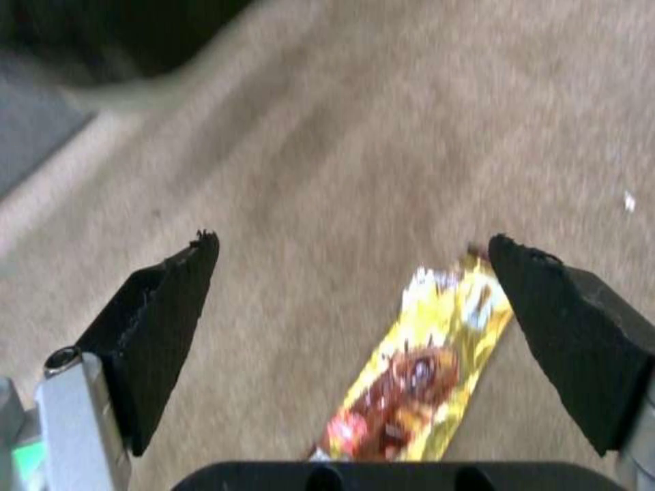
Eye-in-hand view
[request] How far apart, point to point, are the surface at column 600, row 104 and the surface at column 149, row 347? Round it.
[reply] I'd say 0.40 m.
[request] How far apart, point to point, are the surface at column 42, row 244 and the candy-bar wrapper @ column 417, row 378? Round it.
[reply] I'd say 0.52 m.
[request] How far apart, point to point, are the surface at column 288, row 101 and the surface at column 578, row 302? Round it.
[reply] I'd say 0.41 m.
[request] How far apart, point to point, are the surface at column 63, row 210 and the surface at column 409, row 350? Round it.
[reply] I'd say 0.51 m.
